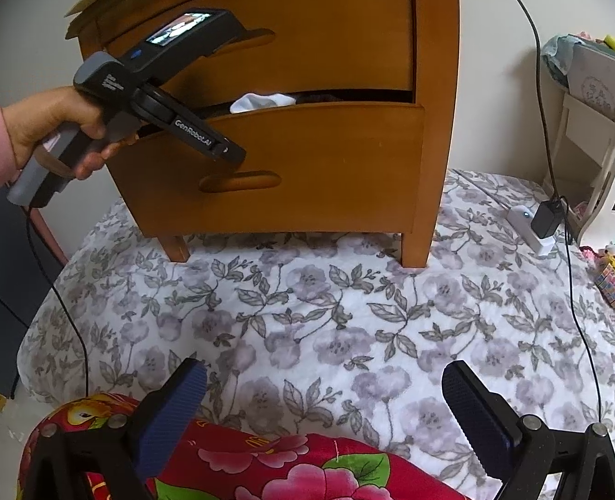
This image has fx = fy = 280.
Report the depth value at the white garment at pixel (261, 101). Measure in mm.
283 mm
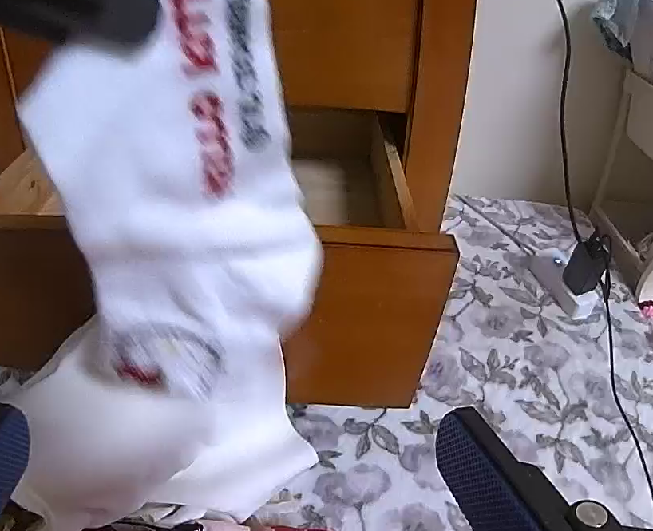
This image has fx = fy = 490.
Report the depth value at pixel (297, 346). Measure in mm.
315 mm
